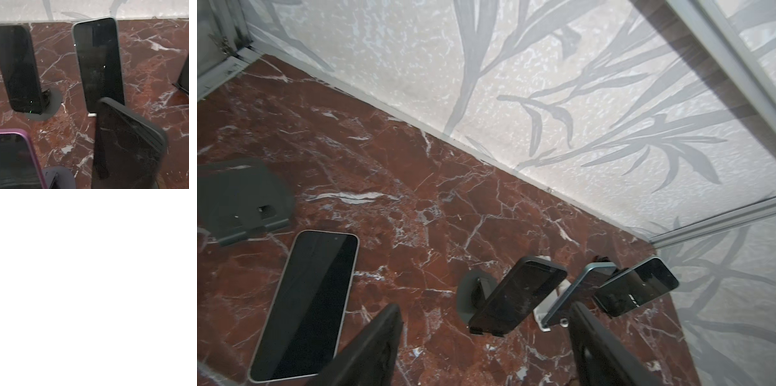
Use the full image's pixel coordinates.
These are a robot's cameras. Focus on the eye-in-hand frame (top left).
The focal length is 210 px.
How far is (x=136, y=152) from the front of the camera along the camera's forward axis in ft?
0.599

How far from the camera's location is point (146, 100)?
39.9 centimetres

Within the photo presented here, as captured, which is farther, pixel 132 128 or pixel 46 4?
pixel 46 4

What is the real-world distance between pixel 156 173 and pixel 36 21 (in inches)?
25.45

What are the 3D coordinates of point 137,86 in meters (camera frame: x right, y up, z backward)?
(0.086, 0.014, -0.427)

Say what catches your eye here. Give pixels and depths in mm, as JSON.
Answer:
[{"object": "phone", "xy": [126, 162], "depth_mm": 198}]

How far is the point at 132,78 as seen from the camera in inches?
17.44

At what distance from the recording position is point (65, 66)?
0.509m

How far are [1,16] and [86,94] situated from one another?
54.4 centimetres

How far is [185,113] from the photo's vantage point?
14.37 inches

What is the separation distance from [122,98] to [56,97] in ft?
0.517

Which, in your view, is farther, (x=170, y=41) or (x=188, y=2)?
(x=188, y=2)

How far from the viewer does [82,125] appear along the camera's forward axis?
39.5 cm

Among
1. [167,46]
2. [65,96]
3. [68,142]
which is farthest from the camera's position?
[167,46]

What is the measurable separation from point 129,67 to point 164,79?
3.18 inches

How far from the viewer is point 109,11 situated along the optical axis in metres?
0.620

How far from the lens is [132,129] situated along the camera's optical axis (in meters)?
0.176

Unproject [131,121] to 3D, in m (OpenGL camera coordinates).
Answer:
(0.031, -0.022, -0.174)
